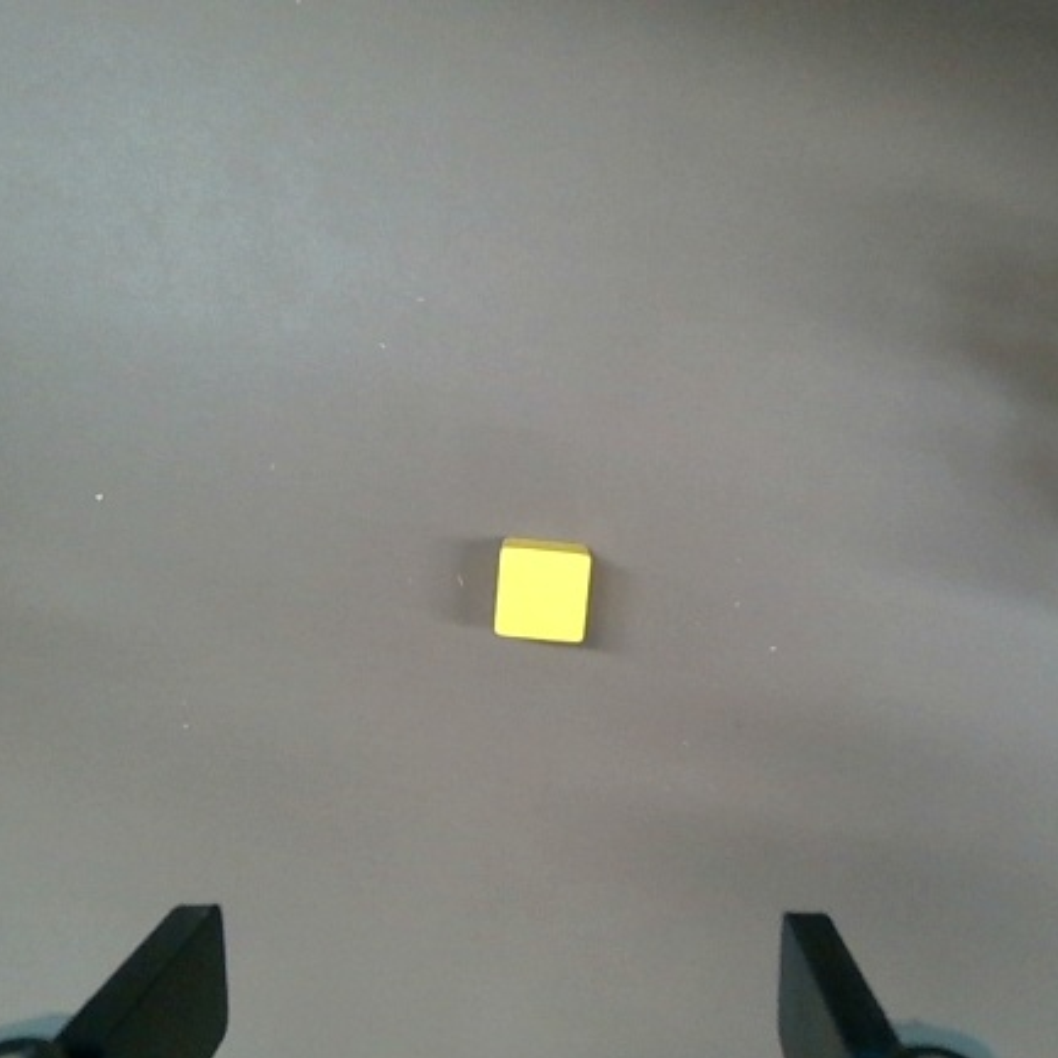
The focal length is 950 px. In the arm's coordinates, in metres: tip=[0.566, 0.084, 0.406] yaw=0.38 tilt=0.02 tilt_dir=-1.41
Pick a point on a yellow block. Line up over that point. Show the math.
Yellow block: at (544, 576)
Going straight down, the gripper lands at: (550, 613)
Error right in the picture ≈ -0.004 m
Error up in the picture ≈ 0.021 m
Picture right, in the arm's axes = (cos(yaw), sin(yaw)) = (cos(0.38), sin(0.38)) = (0.929, 0.371)
Picture up, in the arm's axes = (-sin(yaw), cos(yaw)) = (-0.371, 0.929)
Move = error right × picture right + error up × picture up = -0.004 × (0.929, 0.371) + 0.021 × (-0.371, 0.929) = (-0.012, 0.018) m
New position = tip + move = (0.566, 0.084) + (-0.012, 0.018) = (0.554, 0.102) m
Length of the move = √((-0.012)² + 0.018²) = 0.022 m
Lined up before moving (within 0.02 m)? 0.022 ≥ 0.02, so no
